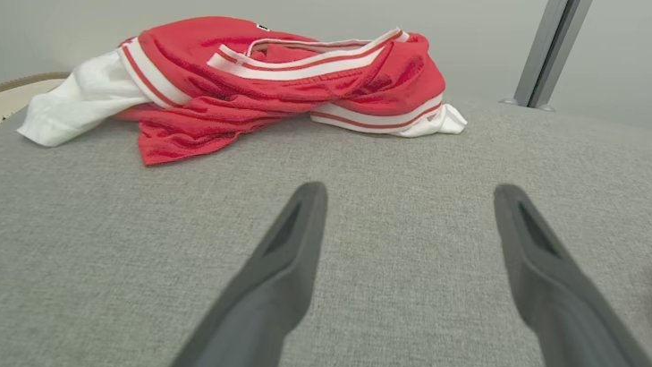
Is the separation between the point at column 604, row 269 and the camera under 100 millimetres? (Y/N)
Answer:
N
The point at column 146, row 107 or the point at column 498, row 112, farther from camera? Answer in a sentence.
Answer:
Of the pair the point at column 146, row 107 and the point at column 498, row 112, the one farther out is the point at column 498, row 112.
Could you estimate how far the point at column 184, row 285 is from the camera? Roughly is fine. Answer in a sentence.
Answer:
The distance between the lens and the point at column 184, row 285 is 231 millimetres.
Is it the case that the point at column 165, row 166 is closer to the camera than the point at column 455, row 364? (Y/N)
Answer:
N
